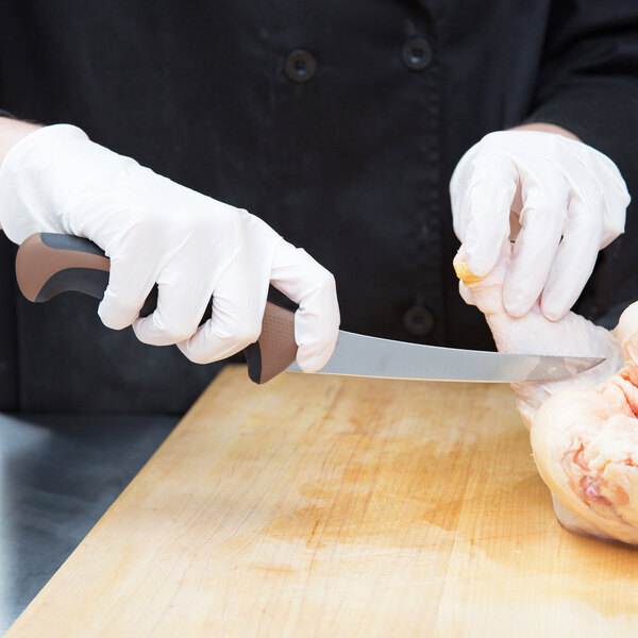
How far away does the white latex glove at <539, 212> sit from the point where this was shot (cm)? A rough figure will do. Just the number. 64
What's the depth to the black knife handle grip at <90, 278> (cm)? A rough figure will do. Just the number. 59
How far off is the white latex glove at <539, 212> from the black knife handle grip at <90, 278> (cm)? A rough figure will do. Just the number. 23
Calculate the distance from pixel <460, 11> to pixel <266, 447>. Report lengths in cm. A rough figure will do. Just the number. 29
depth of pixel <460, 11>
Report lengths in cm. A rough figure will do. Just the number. 75
